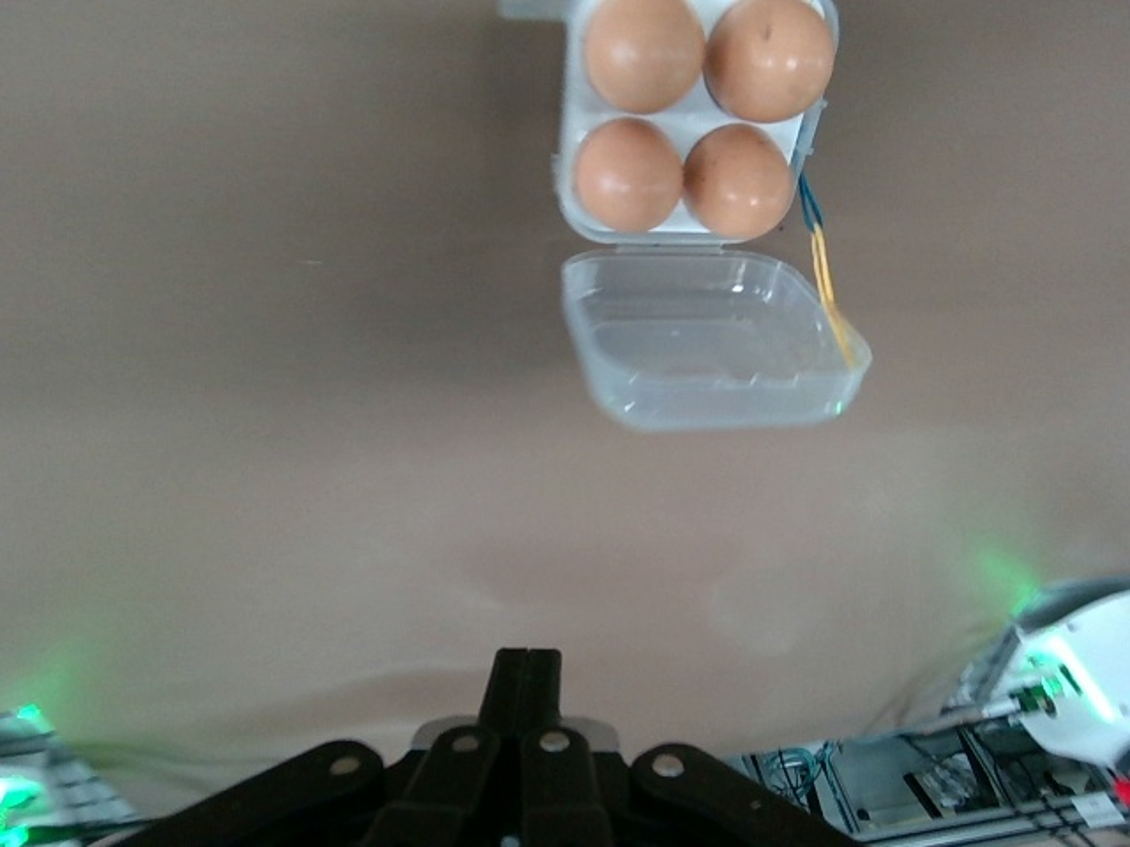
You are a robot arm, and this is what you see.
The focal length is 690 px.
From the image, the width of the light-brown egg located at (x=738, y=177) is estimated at 0.045 meters.
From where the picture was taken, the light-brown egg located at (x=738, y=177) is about 0.270 meters away.
